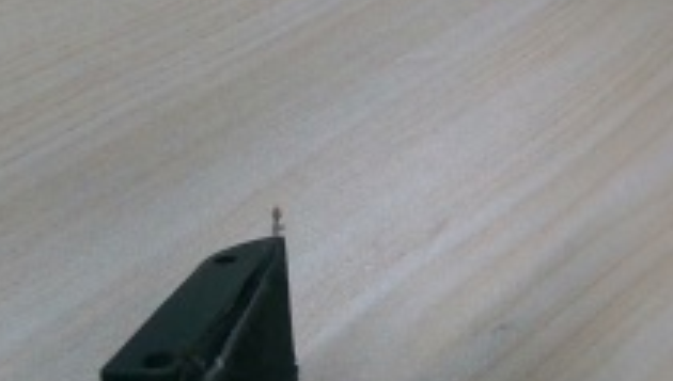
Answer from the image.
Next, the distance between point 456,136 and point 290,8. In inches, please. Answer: 1.9 inches or so.
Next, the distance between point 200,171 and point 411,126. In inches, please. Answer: 1.7 inches or so.
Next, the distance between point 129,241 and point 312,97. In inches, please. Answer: 1.8 inches or so.
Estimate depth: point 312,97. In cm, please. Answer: It's 15.1 centimeters away.
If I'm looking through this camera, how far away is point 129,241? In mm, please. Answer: I'd say 132 millimeters.
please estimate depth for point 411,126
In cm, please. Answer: The depth is 14.8 centimeters.
